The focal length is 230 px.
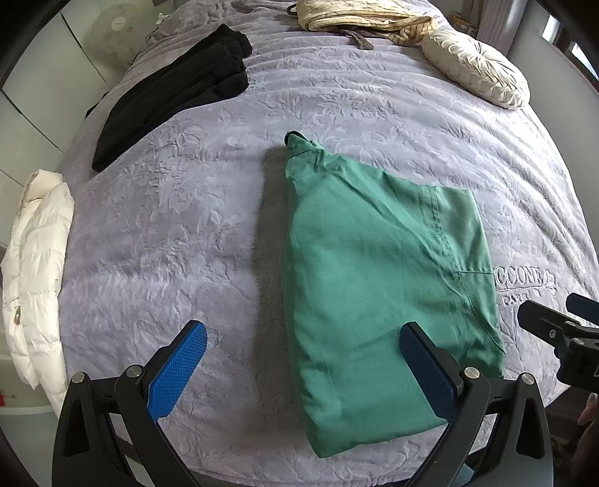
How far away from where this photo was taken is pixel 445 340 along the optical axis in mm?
203

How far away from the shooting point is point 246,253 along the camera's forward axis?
281 mm

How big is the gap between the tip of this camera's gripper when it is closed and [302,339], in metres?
0.080

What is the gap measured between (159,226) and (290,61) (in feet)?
1.546

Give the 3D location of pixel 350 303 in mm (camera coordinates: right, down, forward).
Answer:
(48, 45, 209)

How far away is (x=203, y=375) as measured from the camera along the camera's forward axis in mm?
232

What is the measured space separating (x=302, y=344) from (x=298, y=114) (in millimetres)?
345

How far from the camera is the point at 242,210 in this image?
0.298 m

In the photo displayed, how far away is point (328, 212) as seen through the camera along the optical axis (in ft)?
0.787

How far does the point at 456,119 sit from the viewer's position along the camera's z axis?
1.030 ft

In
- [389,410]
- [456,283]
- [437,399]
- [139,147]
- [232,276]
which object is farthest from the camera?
[139,147]

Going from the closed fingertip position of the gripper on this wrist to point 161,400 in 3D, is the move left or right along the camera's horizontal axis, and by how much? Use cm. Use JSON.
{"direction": "left", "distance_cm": 5.1}

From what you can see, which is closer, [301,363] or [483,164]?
[301,363]

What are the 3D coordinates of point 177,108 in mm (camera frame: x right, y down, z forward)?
(-252, -301, 354)

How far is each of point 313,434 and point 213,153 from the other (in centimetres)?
38.8

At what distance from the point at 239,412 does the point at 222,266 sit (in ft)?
0.597

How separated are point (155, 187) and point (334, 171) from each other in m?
0.282

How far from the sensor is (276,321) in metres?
0.252

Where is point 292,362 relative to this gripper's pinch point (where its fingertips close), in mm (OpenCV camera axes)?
(-6, 67, 70)

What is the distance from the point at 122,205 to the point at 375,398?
46.3cm

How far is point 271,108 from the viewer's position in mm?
346

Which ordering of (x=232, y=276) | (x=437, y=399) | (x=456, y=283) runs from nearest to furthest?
(x=437, y=399) < (x=456, y=283) < (x=232, y=276)

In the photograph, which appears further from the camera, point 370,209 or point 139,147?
point 139,147

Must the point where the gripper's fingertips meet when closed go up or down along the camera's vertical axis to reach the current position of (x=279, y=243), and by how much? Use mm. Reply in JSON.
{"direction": "up", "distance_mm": 49}

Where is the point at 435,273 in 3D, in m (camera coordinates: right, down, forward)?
(0.145, 0.020, 0.216)

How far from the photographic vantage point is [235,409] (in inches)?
8.60

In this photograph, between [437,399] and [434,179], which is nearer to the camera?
[437,399]
